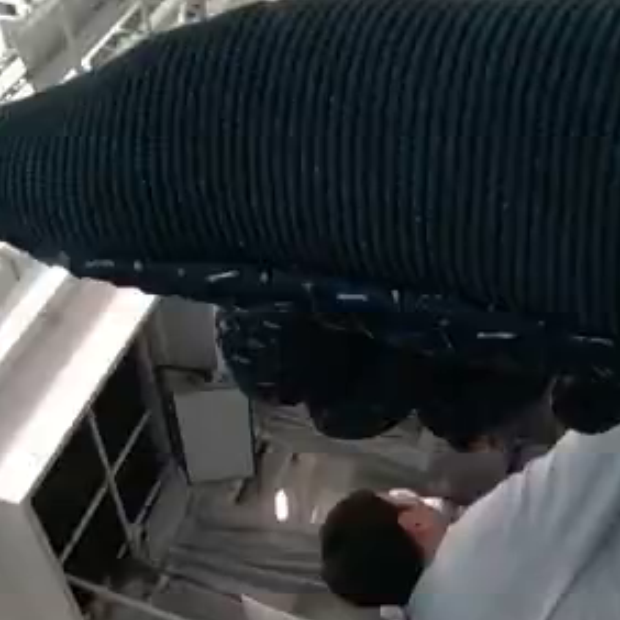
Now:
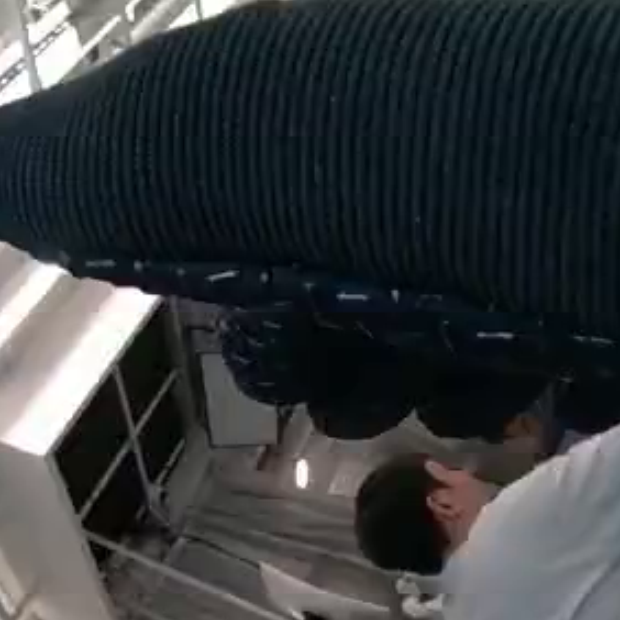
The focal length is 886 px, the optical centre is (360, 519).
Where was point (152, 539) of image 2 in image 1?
[134, 579]
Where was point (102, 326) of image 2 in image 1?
[75, 367]
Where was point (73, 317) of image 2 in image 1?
[46, 362]
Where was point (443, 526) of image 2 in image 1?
[408, 552]
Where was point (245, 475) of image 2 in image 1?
[224, 511]
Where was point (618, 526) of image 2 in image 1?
[575, 542]
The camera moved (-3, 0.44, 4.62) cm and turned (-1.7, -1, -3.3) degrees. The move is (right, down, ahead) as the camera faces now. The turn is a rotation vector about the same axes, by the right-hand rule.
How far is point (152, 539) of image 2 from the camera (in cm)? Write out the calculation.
In image 1: (134, 579)
Lens distortion: small
Corrected for the turn = (134, 579) rotated by (1.7, 1, 3.3) degrees = (148, 540)
Parallax in x = 148 - 152 = -4 px, too small to triangulate
Depth by eye ≈ 521.7 cm
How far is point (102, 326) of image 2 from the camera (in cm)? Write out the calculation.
In image 1: (75, 367)
Lens distortion: small
Corrected for the turn = (75, 367) rotated by (1.7, 1, 3.3) degrees = (100, 325)
Parallax in x = 100 - 102 = -2 px, too small to triangulate
Depth by eye ≈ 350.3 cm
